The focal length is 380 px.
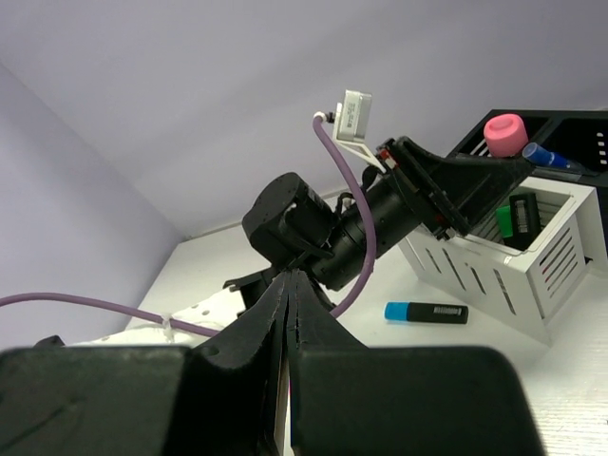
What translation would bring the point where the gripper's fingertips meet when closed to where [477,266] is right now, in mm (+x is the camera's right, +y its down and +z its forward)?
(171, 15, 212)

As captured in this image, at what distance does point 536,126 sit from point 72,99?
0.922 metres

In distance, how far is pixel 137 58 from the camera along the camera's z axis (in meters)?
0.732

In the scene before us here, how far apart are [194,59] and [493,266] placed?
636 millimetres

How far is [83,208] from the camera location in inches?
35.13

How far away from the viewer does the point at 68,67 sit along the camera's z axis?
78.8 centimetres

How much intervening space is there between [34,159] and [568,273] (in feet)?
3.277

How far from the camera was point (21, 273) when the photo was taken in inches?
30.21

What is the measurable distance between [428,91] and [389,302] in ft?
1.220

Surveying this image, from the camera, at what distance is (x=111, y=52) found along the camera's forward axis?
73.6cm

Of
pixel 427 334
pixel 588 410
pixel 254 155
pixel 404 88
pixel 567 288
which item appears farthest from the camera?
pixel 254 155

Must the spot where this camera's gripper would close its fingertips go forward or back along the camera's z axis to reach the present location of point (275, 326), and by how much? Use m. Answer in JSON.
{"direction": "back", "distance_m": 0.058}

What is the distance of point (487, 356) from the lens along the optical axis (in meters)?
0.034

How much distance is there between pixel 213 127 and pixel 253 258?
296 millimetres

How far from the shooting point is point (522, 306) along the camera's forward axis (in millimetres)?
353

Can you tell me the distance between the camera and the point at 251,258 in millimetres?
814

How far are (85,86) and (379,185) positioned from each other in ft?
2.567

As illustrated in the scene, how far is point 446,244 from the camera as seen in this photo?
1.235 ft

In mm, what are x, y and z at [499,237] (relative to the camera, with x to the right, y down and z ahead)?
(210, 8, 404)

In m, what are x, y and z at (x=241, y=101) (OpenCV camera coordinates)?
(-0.127, -0.258, 0.745)

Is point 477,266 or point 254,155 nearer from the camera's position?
point 477,266

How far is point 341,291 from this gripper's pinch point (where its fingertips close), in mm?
445

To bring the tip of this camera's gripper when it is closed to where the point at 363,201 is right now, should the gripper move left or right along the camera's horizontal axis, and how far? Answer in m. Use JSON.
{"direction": "right", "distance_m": 0.050}

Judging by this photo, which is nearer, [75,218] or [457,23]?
[457,23]

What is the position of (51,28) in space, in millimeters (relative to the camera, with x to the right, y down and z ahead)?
(-500, -399, 730)

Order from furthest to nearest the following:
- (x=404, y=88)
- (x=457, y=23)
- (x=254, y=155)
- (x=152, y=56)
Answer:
(x=254, y=155), (x=152, y=56), (x=404, y=88), (x=457, y=23)
